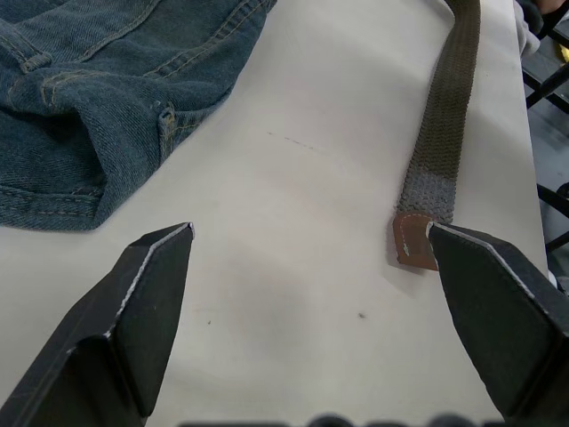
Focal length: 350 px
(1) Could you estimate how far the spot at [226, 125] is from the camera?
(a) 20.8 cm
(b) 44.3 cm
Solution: a
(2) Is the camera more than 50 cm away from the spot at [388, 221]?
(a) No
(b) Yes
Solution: a
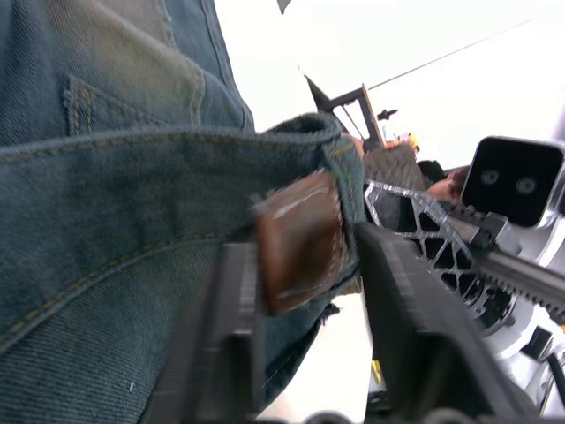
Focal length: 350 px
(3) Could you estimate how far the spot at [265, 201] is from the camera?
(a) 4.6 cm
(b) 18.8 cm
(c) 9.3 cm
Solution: c
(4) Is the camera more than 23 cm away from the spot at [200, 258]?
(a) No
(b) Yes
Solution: a
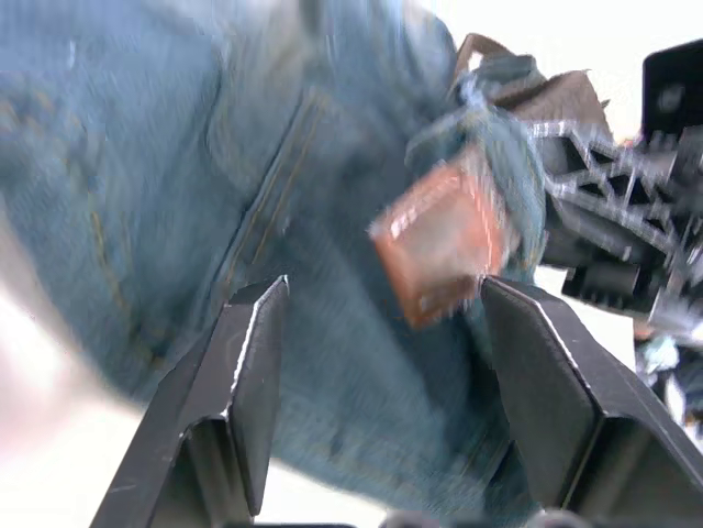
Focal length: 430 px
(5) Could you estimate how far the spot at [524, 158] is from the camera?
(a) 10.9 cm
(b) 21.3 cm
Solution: a
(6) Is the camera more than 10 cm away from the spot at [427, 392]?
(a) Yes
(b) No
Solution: a
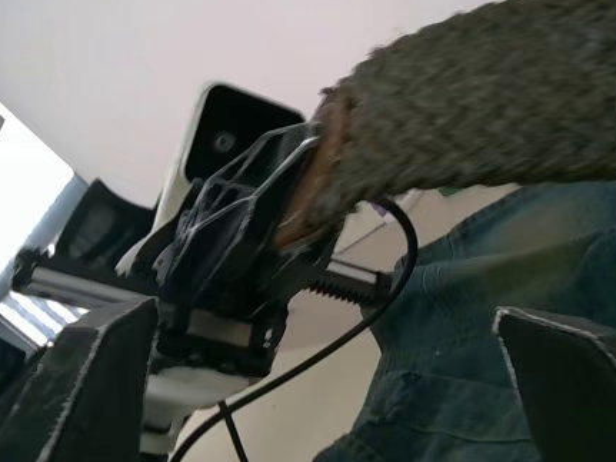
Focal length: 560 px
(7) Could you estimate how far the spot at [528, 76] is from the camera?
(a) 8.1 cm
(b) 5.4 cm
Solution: a
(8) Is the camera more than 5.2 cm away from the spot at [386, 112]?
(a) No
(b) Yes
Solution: b
